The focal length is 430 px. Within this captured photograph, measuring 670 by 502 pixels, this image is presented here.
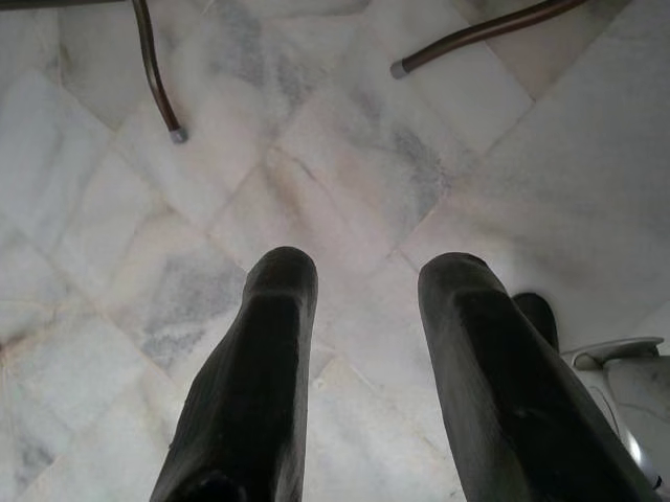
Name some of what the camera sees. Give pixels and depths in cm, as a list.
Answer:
- tiled floor (314,156): 64.7 cm

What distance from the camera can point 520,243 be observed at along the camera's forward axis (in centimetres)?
58.0

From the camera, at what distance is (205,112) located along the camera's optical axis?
2.255 feet

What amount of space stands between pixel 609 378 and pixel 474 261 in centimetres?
28.4

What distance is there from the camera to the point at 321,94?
646mm

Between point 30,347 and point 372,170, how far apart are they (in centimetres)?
69.0

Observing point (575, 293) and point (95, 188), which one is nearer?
point (575, 293)

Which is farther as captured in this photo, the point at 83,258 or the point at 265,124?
the point at 83,258

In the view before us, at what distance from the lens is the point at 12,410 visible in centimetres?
77.6

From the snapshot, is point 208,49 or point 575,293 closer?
point 575,293

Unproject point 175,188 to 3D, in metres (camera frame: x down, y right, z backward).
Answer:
(-0.100, -0.268, -0.698)

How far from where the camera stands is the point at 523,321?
0.077 metres

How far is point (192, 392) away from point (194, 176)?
0.668 meters

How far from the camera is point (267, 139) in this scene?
0.663m

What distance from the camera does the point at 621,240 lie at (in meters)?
0.551

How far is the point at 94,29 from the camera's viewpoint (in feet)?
2.505

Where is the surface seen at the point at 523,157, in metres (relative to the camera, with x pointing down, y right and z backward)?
(-0.126, 0.253, -0.580)

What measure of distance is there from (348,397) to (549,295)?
0.318m
